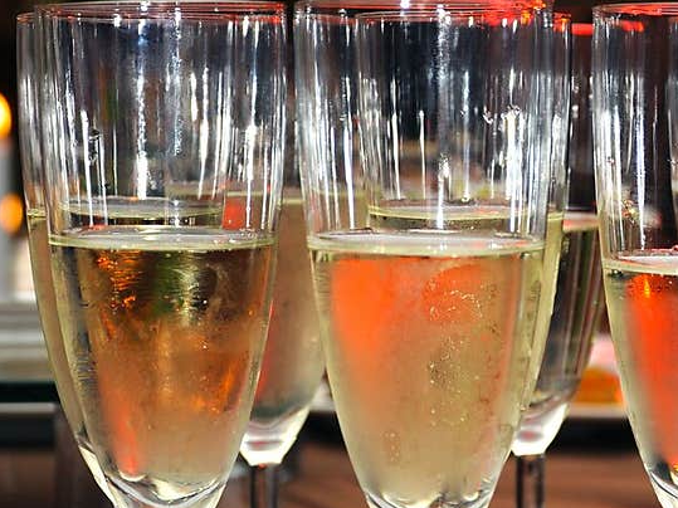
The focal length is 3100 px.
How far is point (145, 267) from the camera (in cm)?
67.4
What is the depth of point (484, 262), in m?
0.663
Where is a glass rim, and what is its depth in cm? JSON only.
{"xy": [425, 6], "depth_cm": 66.1}
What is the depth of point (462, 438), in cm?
66.9
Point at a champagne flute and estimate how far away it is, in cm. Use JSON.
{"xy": [427, 362], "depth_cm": 66.3}
